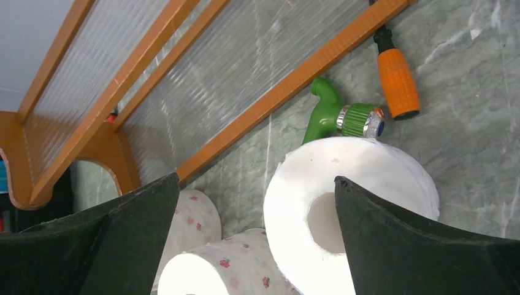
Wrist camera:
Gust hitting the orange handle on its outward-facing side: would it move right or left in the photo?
left
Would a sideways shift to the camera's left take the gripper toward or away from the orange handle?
away from
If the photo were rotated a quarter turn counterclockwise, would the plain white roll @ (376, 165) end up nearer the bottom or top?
top
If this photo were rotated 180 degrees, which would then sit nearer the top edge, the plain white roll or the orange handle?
the plain white roll
